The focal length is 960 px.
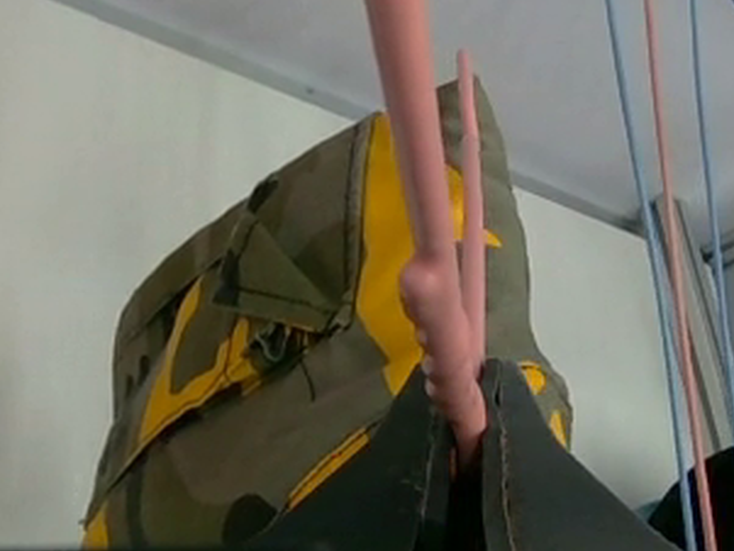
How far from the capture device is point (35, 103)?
0.64m

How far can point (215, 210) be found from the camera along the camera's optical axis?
691mm

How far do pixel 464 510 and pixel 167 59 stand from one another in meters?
0.67

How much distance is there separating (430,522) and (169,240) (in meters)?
0.59

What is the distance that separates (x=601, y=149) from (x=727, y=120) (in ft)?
0.41

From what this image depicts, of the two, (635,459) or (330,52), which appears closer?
(330,52)

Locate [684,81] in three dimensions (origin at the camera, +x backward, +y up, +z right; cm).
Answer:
(-84.3, 17.7, 29.0)

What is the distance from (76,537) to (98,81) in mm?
313

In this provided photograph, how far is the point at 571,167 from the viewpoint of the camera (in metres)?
0.96

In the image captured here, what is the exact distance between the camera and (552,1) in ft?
2.45

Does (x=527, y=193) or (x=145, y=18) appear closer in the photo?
(x=145, y=18)

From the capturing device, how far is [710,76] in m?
0.84

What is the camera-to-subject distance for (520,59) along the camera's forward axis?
81.0cm

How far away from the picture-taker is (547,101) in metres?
0.86

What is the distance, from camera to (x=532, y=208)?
0.92 m

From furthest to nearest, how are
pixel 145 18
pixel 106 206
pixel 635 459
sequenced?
pixel 635 459, pixel 145 18, pixel 106 206

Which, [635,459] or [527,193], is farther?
[527,193]

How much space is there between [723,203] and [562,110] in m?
0.28

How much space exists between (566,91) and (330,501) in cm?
80.5

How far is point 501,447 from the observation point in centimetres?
10.5

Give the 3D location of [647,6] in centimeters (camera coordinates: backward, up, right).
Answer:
(-73.9, 21.5, 22.4)

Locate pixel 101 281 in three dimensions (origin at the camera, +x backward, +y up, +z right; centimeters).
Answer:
(-61.2, -0.4, -16.4)

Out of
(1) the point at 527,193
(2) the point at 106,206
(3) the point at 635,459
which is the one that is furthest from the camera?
(1) the point at 527,193
